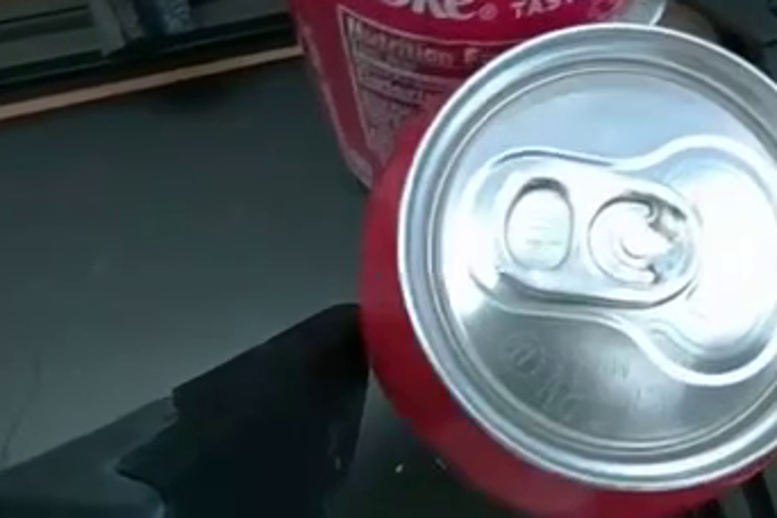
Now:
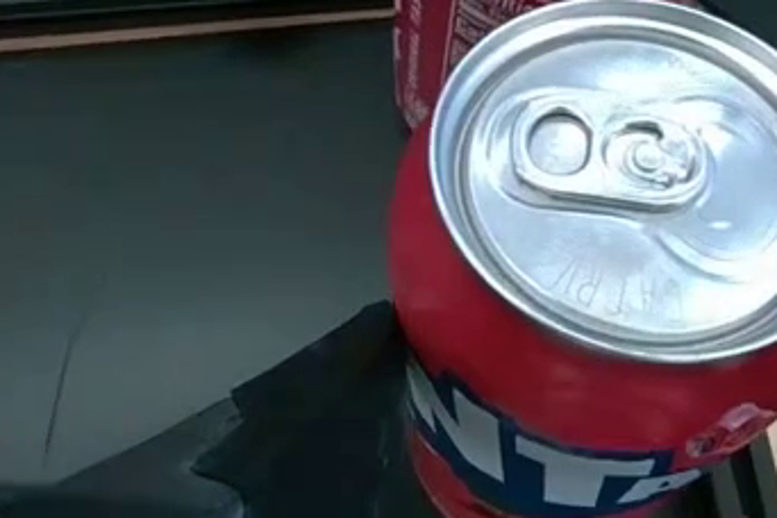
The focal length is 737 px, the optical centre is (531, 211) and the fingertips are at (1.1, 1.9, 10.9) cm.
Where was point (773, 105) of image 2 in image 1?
[764, 142]
